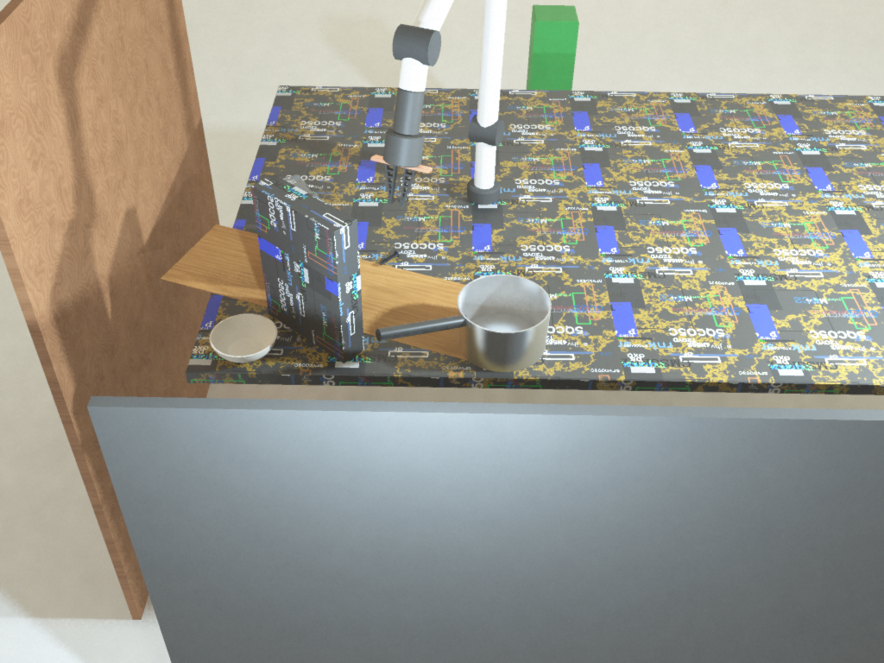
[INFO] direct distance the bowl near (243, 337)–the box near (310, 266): 0.2 meters
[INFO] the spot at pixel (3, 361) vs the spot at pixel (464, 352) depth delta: 1.1 meters
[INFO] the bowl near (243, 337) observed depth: 1.7 meters
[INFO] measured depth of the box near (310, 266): 1.6 meters
